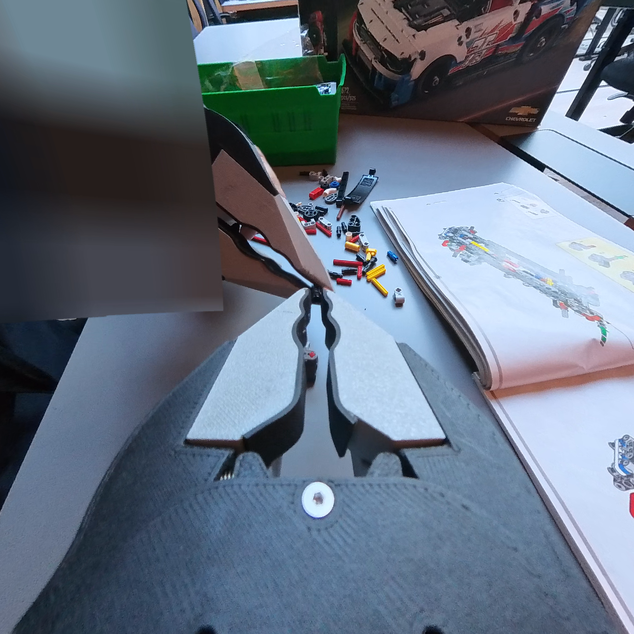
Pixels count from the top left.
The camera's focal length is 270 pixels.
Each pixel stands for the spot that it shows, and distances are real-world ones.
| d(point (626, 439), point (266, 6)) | 308.6 centimeters |
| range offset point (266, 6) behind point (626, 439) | 183.6 centimeters |
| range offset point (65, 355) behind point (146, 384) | 4.7 centimeters |
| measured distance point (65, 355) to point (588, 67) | 532.3 centimeters |
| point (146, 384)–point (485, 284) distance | 29.5 centimeters |
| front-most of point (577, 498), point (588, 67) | point (577, 498) |
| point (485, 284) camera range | 23.0 centimeters |
